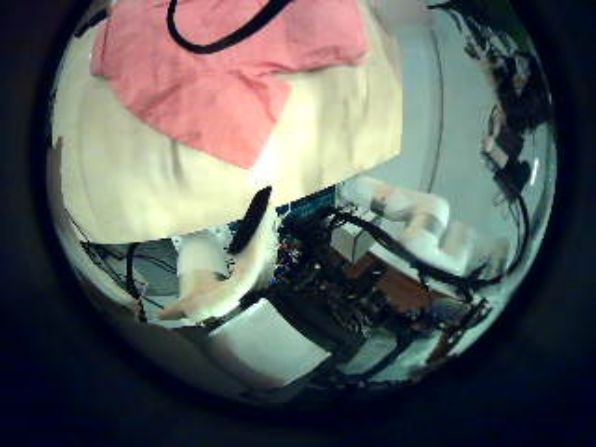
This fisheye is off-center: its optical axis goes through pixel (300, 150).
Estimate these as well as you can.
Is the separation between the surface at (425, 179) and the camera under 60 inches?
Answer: Yes
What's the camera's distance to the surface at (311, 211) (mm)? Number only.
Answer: 408
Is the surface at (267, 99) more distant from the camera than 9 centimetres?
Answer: Yes
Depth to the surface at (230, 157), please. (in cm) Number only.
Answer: 19.8
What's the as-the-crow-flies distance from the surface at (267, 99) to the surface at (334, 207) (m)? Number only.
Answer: 0.399
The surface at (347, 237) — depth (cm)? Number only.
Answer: 101.8
